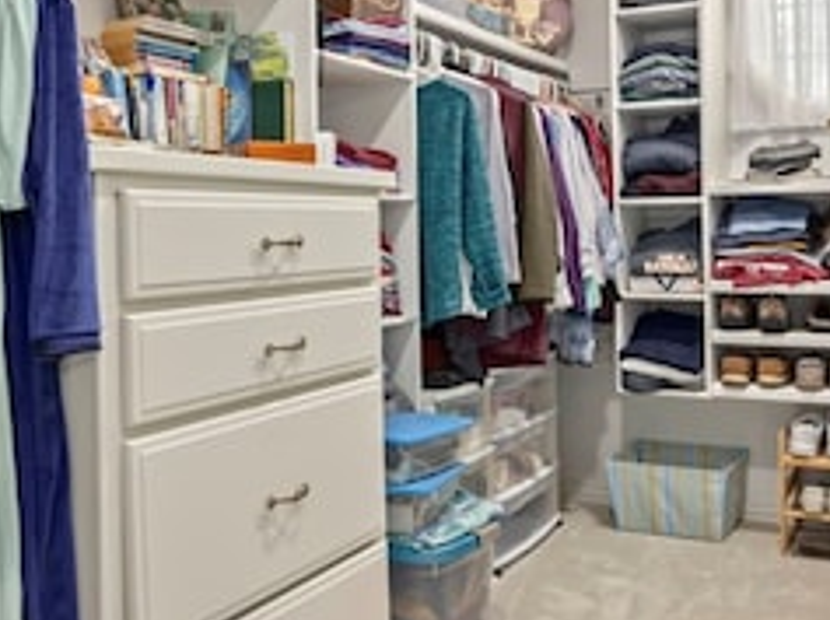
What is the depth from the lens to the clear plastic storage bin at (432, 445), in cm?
228.8
